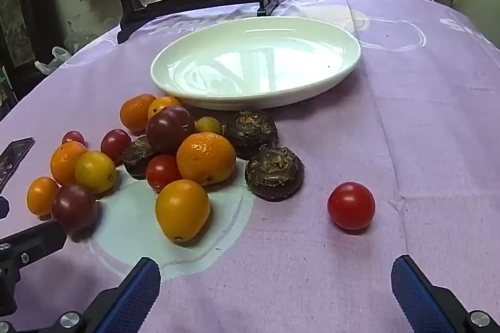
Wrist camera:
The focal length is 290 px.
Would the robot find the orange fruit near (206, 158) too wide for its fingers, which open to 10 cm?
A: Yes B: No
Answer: B
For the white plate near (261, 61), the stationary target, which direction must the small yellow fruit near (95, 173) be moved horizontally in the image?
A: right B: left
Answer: A
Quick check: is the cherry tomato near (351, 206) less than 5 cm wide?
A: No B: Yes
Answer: B
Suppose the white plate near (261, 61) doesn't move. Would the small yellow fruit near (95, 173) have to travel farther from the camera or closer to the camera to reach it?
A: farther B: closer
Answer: A
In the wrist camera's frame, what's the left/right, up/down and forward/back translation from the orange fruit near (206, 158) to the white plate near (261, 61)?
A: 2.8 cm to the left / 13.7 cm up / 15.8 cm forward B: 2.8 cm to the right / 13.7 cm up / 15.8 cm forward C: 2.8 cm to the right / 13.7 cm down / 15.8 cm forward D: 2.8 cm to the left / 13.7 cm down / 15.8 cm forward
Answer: B
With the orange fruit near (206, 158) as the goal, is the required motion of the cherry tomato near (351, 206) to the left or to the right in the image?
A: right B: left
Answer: B
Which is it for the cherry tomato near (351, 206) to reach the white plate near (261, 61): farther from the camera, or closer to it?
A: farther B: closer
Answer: A
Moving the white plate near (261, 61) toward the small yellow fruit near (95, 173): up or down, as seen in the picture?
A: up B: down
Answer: B
